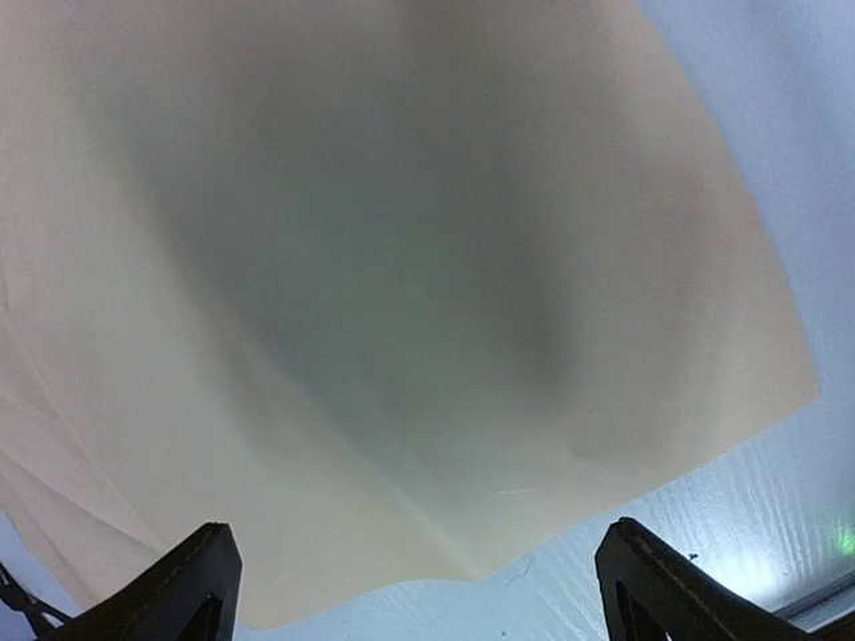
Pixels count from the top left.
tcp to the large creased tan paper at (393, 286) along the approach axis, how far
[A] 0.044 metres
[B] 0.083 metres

A

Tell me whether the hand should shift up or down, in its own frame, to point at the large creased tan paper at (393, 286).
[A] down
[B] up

B

